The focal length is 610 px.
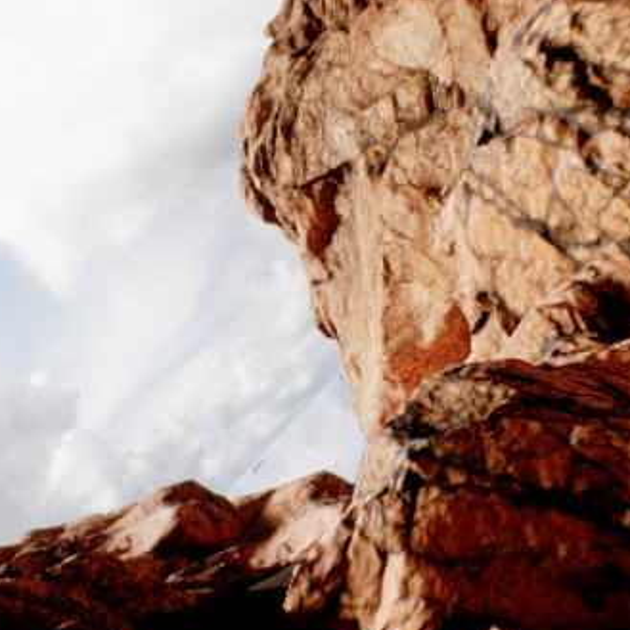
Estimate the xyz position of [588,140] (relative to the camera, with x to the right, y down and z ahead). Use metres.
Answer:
(6.89, -4.31, 14.99)

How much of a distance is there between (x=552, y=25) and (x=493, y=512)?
1388 centimetres

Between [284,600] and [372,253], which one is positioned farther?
[372,253]

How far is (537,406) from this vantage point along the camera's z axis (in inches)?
361

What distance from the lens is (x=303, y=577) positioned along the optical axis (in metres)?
8.59

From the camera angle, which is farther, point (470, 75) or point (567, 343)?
point (470, 75)

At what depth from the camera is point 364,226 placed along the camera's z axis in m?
31.3

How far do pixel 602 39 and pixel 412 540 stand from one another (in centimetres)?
1370

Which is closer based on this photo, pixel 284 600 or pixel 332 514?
pixel 284 600

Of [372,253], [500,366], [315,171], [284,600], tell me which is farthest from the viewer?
[315,171]

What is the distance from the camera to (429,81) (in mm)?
28779

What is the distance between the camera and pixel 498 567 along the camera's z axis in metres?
7.48

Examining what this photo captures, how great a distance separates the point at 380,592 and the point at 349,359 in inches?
1067

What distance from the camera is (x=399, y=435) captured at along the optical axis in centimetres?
985

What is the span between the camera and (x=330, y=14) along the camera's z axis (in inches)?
1486

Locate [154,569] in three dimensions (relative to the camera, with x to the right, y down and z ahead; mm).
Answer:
(-11671, 19007, 45579)

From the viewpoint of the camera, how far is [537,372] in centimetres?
1069

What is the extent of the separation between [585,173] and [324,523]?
34477 mm

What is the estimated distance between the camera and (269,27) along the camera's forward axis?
42626 millimetres

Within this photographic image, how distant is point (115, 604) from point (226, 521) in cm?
4717

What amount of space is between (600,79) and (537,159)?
2363mm

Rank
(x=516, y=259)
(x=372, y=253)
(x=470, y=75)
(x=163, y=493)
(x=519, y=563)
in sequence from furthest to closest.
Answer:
(x=163, y=493)
(x=372, y=253)
(x=470, y=75)
(x=516, y=259)
(x=519, y=563)

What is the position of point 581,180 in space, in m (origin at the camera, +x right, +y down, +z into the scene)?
(6.68, -3.30, 14.90)
